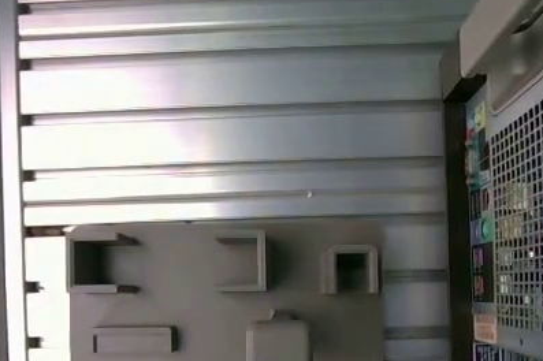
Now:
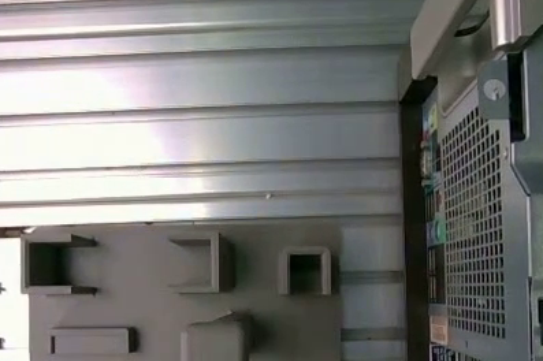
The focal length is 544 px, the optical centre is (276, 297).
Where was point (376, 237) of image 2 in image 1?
[415, 235]
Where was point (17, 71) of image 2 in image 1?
[56, 70]
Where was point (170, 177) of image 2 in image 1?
[210, 175]
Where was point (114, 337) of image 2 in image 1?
[156, 335]
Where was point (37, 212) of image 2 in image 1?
[76, 211]
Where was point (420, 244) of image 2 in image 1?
[464, 242]
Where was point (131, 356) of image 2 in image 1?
[174, 355]
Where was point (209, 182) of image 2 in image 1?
[250, 181]
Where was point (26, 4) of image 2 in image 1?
[66, 3]
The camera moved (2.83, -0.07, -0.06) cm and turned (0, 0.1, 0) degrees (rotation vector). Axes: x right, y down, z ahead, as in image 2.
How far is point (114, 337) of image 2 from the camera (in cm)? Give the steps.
Match in image 1: (156, 335)
Lens distortion: small
With the camera's turn undone = (156, 335) rotated by (0, -0.1, 0) degrees = (155, 335)
Parallax in x = 155 - 114 = 41 px
Pixels from centre = 155 - 276 = -121 px
Depth = (focal length * move right - pixels from centre * move ahead) / parallax = (544 * 2.83 - (-121) * (-0.06)) / 41 = (1539.52 - 7.26) / 41 = 1532.26 / 41 = 37.4 cm
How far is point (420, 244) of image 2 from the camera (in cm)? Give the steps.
Match in image 1: (464, 242)
Lens distortion: small
With the camera's turn undone = (464, 242) rotated by (0, -0.1, 0) degrees = (463, 242)
Parallax in x = 463 - 420 = 43 px
Pixels from centre = 463 - 276 = 187 px
Depth = (focal length * move right - pixels from centre * move ahead) / parallax = (544 * 2.83 - 187 * (-0.06)) / 43 = (1539.52 - (-11.22)) / 43 = 1550.74 / 43 = 36.1 cm
